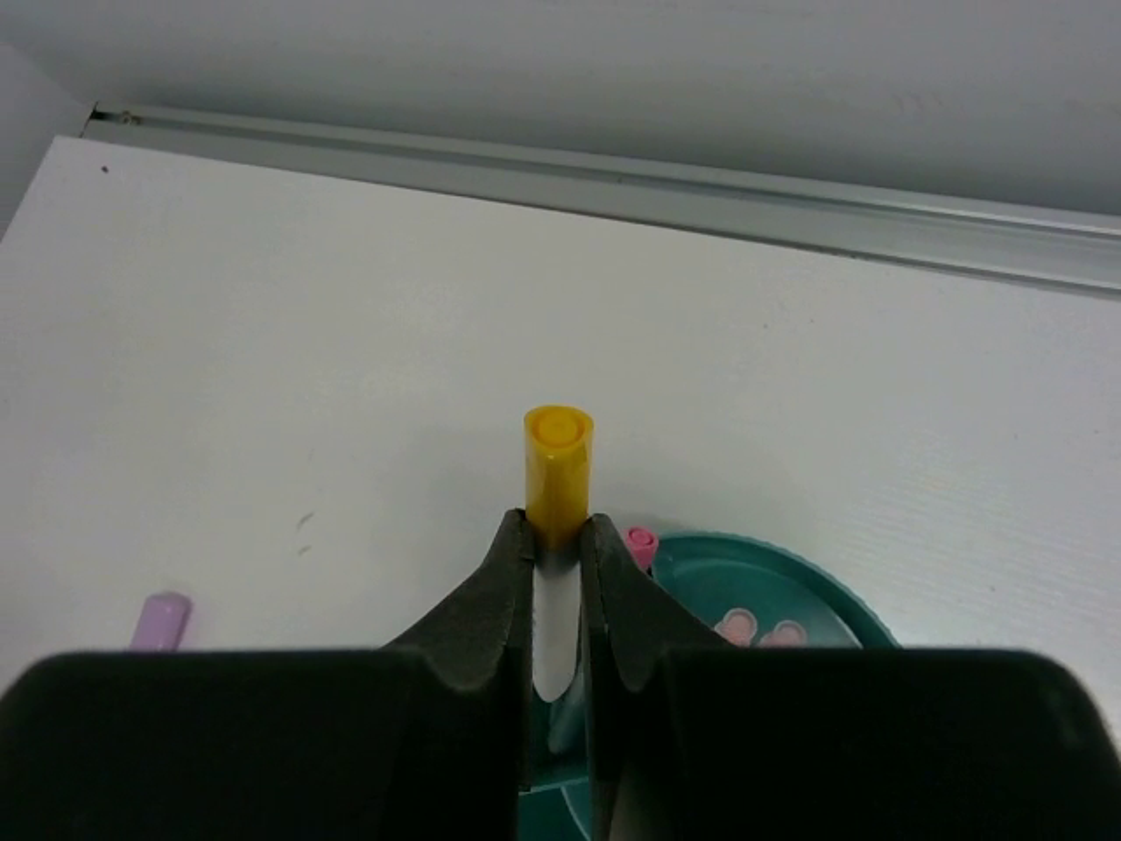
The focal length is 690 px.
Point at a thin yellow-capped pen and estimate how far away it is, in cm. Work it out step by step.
Position in the image: (557, 430)
Opposite edges: (526, 478), (589, 478)
Apparent span = 589 − 526 = 63 px
Real span ≈ 1.2 cm
Depth = focal length × real span / apparent span = 690 × 1.2 / 63 = 13.1 cm
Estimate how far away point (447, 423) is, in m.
0.39
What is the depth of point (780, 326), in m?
0.36
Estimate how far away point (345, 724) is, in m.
0.03
